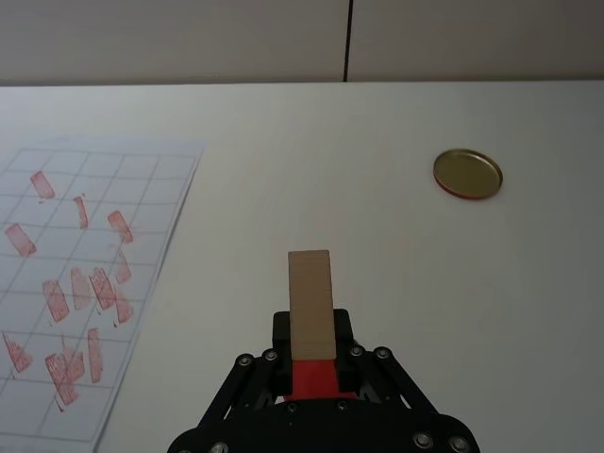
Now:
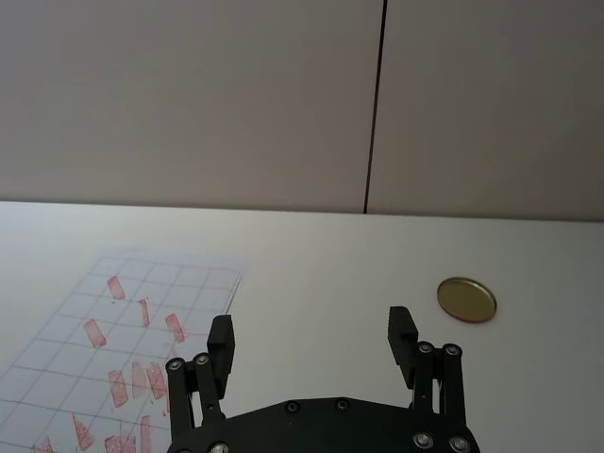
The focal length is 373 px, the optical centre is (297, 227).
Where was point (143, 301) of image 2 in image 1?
[79, 199]
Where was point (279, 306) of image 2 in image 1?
[246, 194]
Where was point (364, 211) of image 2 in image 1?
[344, 79]
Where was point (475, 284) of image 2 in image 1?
[477, 156]
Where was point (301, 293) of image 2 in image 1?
[272, 177]
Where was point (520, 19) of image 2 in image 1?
out of view
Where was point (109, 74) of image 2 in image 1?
out of view
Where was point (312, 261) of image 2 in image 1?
[284, 140]
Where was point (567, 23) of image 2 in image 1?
out of view
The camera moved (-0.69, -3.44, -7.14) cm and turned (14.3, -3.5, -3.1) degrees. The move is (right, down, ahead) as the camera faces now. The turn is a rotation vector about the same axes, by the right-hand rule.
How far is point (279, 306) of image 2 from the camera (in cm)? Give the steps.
In image 1: (246, 194)
Lens distortion: small
Without the rotation = (246, 194) rotated by (-14.3, 3.5, 3.1) degrees = (268, 285)
Disparity in y = 285 - 306 = -21 px
Pixels from centre = 285 - 227 = 58 px
Depth = (focal length * move down - pixels from centre * move ahead) / disparity = (373 * (-3.44) - 58 * (-7.14)) / (-21) = (-1283.12 - (-414.12)) / (-21) = -869 / (-21) = 41.4 cm
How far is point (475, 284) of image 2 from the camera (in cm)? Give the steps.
In image 1: (477, 156)
Lens distortion: small
Without the rotation = (477, 156) rotated by (-14.3, 3.5, 3.1) degrees = (505, 260)
Disparity in x = 505 - 475 = 30 px
Pixels from centre = 505 - 297 = 208 px
Depth = (focal length * move right - pixels from centre * move ahead) / disparity = (373 * (-0.69) - 208 * (-7.14)) / 30 = (-257.37 - (-1485.12)) / 30 = 1227.75 / 30 = 40.9 cm
